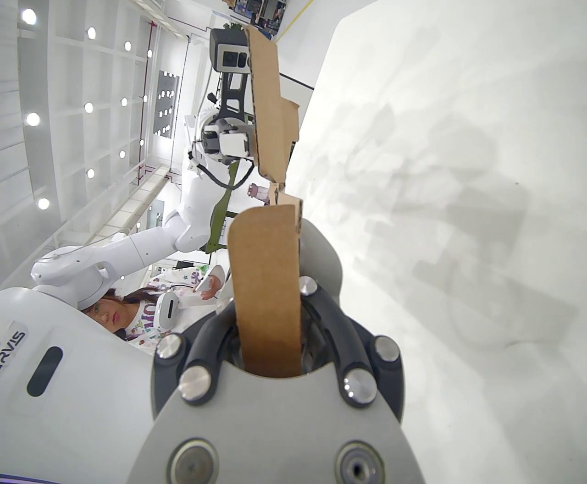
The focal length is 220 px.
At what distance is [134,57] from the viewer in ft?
15.306

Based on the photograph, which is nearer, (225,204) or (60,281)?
(60,281)

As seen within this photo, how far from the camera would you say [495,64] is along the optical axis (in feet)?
0.586

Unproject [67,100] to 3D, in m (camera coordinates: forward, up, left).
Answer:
(3.414, 2.178, 3.883)

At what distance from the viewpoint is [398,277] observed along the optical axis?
9.72 inches

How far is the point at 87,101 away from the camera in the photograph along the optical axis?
12.590 feet

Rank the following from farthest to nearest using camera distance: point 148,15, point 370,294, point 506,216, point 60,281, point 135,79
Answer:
point 135,79 → point 148,15 → point 60,281 → point 370,294 → point 506,216

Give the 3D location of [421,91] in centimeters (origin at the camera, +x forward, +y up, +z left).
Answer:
(25.7, 16.4, -15.9)

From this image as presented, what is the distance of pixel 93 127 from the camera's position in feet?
13.503

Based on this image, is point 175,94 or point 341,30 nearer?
point 341,30

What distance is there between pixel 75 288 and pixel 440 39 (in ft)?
2.414

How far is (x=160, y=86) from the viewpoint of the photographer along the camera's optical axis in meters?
5.202

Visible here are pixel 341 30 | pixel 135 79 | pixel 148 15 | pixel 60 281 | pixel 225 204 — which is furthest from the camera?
pixel 135 79

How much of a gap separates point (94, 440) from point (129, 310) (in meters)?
0.629

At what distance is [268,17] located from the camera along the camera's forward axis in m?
3.626

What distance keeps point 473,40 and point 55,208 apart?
562.4 cm

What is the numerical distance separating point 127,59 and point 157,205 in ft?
10.834

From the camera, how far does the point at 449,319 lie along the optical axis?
0.186m

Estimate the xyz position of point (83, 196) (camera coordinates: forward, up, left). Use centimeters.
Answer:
(421.1, 59.8, 427.1)

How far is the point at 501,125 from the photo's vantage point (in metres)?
0.171

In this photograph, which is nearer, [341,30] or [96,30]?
[341,30]

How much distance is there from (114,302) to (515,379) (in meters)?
1.045

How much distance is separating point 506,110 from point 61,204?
5705 millimetres
